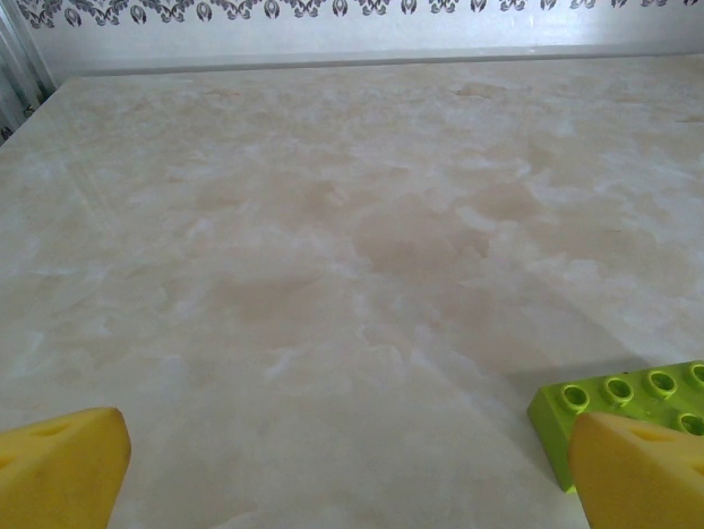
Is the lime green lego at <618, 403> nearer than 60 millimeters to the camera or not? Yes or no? no
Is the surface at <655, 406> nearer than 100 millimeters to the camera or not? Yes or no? no
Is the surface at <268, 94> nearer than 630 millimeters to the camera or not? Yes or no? yes
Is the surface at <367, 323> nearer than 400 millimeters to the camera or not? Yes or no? yes
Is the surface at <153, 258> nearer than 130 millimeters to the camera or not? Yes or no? no
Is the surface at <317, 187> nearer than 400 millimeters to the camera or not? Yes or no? yes
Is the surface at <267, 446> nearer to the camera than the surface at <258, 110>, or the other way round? the surface at <267, 446>
